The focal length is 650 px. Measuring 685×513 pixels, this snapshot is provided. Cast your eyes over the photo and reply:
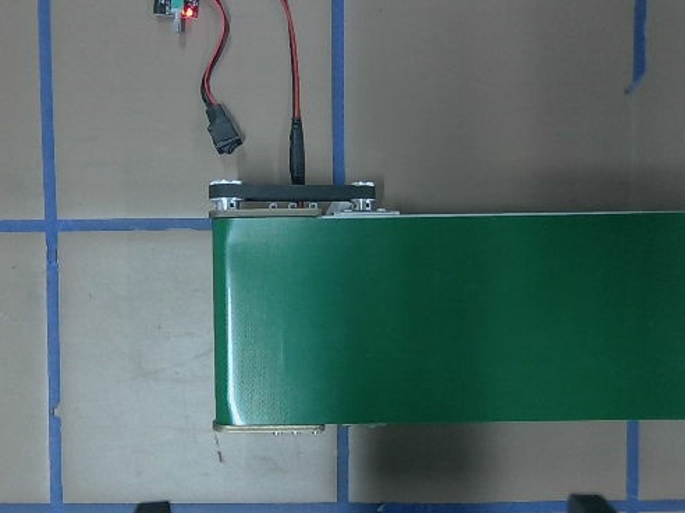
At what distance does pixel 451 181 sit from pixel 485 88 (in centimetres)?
8.0

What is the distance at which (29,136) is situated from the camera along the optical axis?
524mm

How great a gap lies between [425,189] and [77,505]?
0.391m

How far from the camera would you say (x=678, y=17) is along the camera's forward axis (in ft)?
1.771

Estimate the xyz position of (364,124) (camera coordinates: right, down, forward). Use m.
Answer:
(0.017, -0.108, 0.532)

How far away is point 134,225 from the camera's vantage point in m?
0.526

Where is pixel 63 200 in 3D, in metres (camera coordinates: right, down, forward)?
(-0.230, -0.046, 0.524)

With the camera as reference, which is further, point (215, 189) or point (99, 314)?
point (99, 314)

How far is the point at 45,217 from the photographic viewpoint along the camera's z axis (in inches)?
20.63

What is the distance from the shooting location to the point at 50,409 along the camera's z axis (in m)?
0.524

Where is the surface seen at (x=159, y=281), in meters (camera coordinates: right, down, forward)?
(-0.151, 0.021, 0.527)

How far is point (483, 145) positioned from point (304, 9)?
183 millimetres

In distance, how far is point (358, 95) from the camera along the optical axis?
1.744ft

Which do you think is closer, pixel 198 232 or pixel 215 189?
pixel 215 189

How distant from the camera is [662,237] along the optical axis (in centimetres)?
46.7

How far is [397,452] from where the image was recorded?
531 mm

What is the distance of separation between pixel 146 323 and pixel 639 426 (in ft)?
1.363

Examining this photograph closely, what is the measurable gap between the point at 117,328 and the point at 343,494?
0.762 ft

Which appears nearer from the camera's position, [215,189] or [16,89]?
[215,189]

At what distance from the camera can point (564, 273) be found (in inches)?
18.29

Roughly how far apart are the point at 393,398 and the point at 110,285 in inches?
9.83
